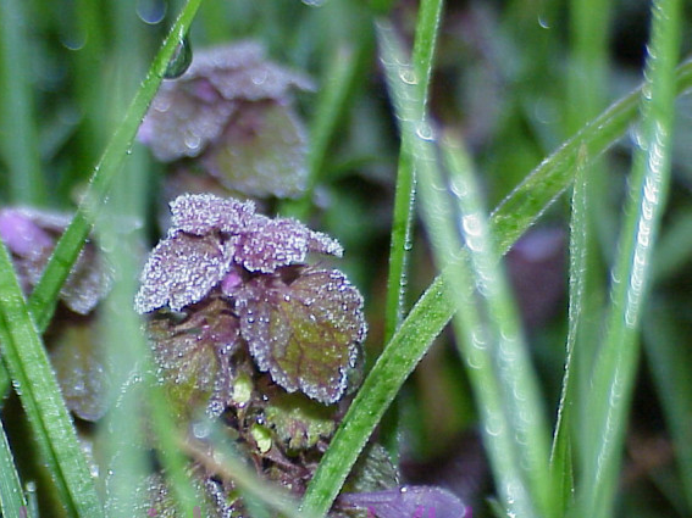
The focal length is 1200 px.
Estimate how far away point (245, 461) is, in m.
0.112
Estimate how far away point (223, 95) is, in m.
0.147
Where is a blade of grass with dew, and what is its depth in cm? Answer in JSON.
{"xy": [12, 315], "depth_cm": 11.0}
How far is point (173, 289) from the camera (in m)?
0.110
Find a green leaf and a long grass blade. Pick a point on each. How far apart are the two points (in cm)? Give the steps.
Green leaf: pixel (303, 329), depth ≈ 10.9 cm
Long grass blade: pixel (573, 329), depth ≈ 10.6 cm
Offset in the image plane ≈ 2.4 cm
Depth offset = 10.9 - 10.6 = 0.3 cm
Straight-line distance = √(offset in the image plane² + depth offset²) = √(2.4² + 0.3²) = 2.4 cm
